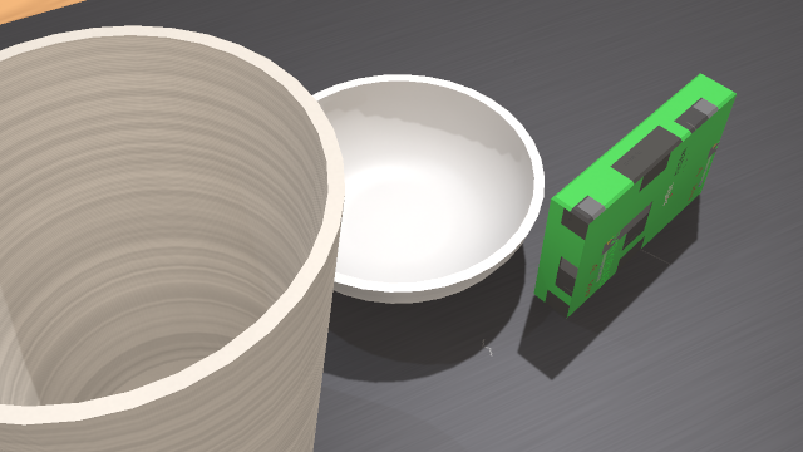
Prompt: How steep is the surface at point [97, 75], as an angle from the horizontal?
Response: 83 deg

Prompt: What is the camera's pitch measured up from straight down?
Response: 39 deg

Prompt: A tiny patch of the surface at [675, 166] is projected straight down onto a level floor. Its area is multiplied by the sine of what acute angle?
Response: 0 deg

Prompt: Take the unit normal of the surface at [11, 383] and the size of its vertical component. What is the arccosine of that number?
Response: 83 deg

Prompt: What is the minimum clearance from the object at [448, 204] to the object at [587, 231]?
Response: 0.5 centimeters

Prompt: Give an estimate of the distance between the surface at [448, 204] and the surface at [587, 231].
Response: 6.4 centimeters

